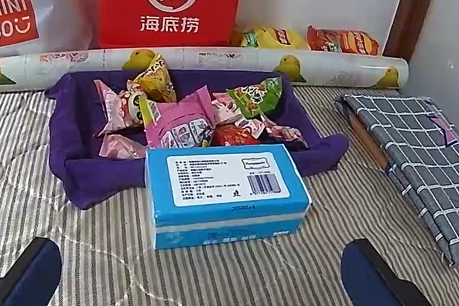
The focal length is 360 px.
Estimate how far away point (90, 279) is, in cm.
30.8
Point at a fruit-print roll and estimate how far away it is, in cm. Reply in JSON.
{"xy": [217, 59], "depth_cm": 56.2}
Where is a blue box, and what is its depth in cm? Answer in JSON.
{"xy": [228, 195], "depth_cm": 33.5}
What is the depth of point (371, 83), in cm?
65.4
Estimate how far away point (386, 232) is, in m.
0.391
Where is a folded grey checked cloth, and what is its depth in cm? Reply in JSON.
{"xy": [433, 168], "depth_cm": 45.2}
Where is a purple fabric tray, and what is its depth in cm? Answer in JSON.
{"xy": [76, 168], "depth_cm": 36.7}
